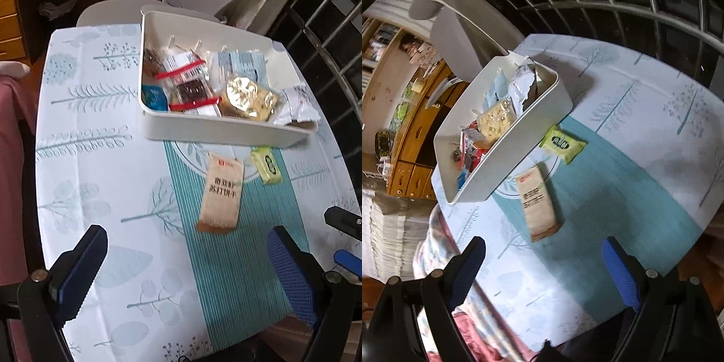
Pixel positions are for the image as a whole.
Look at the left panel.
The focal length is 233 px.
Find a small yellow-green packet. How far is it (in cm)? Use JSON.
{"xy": [267, 163], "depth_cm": 38.5}
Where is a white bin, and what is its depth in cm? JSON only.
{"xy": [224, 132], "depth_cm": 34.3}
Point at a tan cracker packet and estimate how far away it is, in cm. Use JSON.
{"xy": [221, 196], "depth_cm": 33.9}
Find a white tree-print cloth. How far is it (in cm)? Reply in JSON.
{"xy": [88, 123], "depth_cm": 33.8}
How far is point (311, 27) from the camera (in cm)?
60.4
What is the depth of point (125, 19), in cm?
72.4
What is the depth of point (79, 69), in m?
0.37
